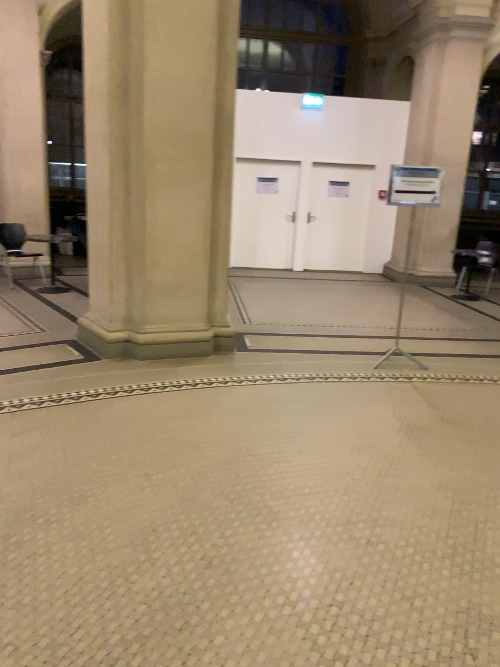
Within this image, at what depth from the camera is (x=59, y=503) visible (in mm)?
2605

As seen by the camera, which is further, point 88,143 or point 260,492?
point 88,143

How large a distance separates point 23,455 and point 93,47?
3148mm

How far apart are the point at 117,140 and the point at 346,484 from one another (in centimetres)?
327

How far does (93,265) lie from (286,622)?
3.56m

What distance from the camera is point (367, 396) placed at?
4207 mm

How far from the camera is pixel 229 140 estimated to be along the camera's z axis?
483 centimetres

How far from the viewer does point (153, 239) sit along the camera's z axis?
468 cm

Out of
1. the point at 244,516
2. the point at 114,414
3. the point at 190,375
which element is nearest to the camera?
the point at 244,516

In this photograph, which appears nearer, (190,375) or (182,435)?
(182,435)

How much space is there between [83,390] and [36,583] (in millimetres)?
1997

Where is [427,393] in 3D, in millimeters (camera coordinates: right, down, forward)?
(1409, 532, 4352)

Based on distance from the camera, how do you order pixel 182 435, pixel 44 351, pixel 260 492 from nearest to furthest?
1. pixel 260 492
2. pixel 182 435
3. pixel 44 351

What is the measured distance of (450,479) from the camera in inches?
119

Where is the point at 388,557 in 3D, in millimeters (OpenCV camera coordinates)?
(592, 986, 2344)

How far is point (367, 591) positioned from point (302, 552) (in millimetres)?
323

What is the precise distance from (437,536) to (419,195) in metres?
3.12

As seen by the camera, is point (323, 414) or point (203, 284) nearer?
point (323, 414)

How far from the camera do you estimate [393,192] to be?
4.77 m

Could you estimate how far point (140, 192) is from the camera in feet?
15.0

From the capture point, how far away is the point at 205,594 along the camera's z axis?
2084 mm

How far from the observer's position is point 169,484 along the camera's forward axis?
282cm

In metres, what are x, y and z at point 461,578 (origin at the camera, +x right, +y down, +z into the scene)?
(0.86, 1.03, 2.24)
